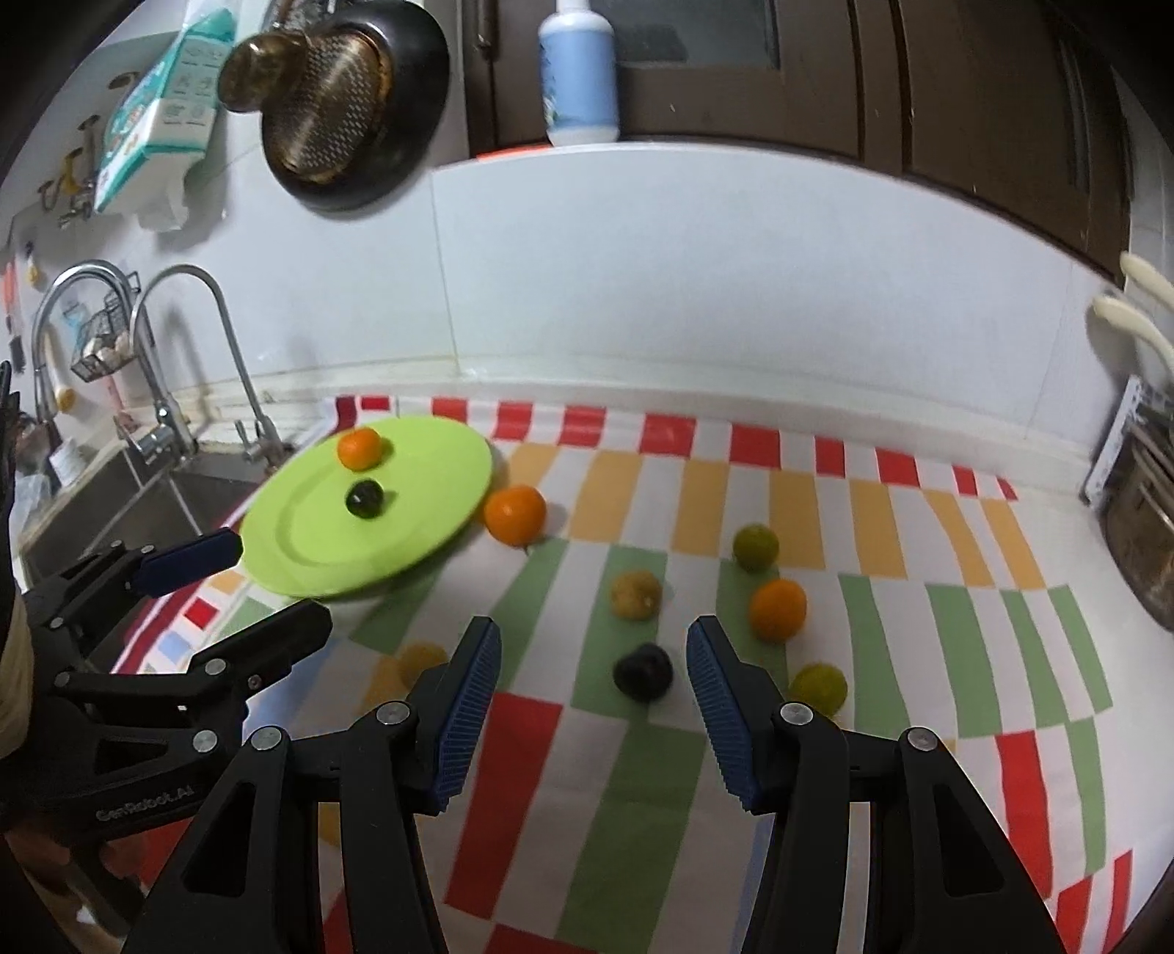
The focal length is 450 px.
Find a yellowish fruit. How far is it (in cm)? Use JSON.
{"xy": [756, 544], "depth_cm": 25.0}
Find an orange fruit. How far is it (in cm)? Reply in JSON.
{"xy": [515, 511], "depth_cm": 26.9}
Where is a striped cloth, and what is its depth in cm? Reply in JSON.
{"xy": [593, 829], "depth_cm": 15.2}
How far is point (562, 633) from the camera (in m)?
0.23
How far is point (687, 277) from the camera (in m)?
0.32
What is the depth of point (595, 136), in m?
0.27
